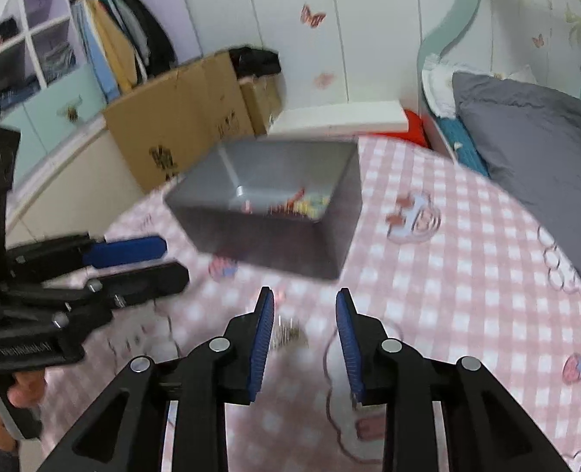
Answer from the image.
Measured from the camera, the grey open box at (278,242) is 17.6 cm away.
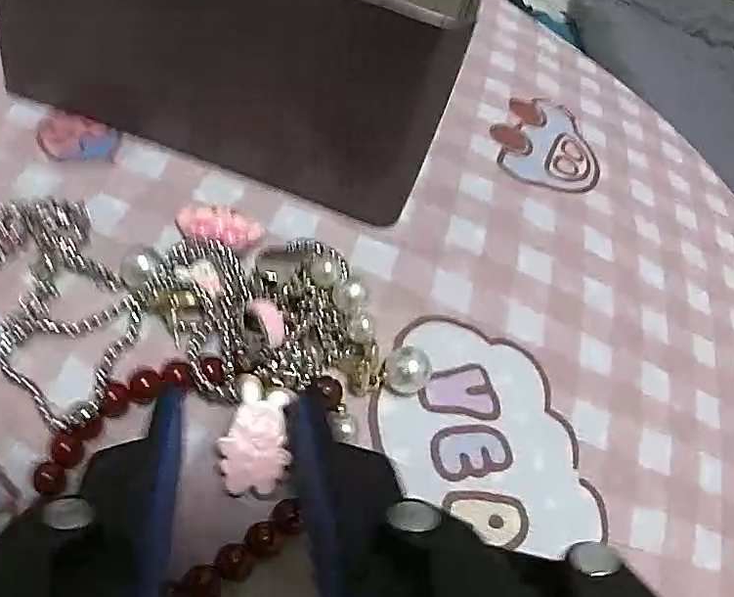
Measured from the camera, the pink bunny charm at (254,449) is 12.2 cm away.
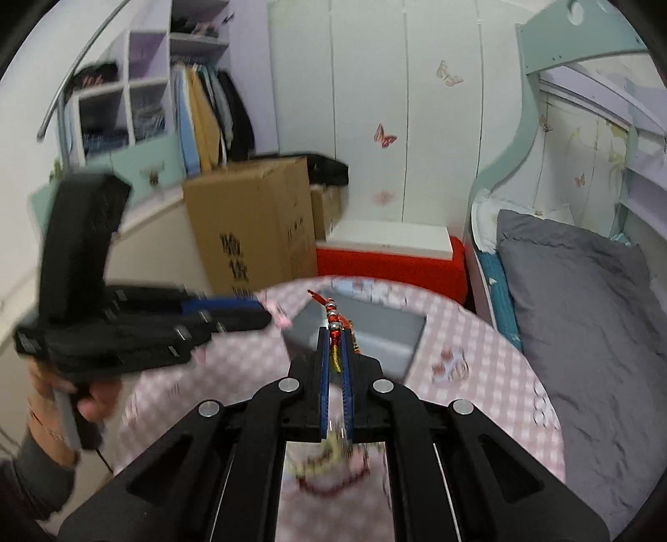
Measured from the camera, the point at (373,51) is 94.5 cm away.
